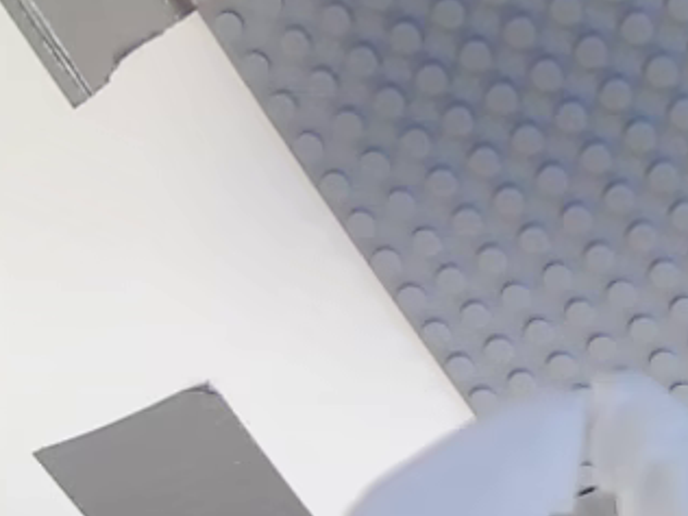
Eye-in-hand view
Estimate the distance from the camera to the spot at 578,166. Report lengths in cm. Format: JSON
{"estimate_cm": 19.1}
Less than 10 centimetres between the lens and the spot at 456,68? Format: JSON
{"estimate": false}
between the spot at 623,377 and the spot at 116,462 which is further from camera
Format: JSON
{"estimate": "spot at 116,462"}
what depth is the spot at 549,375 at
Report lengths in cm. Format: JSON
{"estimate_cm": 21.2}
